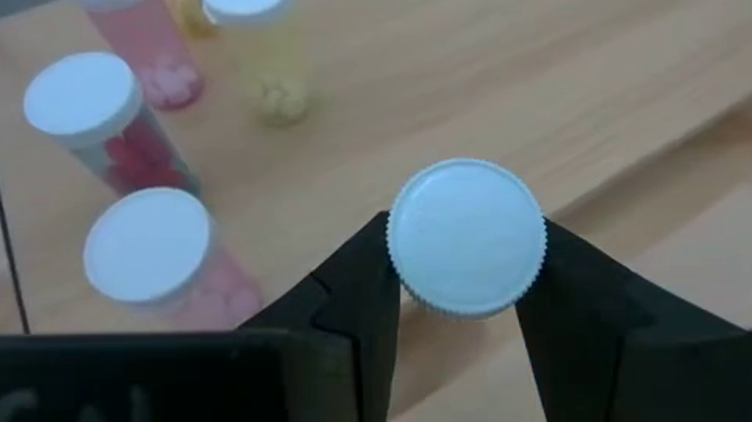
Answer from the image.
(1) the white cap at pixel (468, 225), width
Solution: 1.0 in
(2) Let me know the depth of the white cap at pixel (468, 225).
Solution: 3.3 in
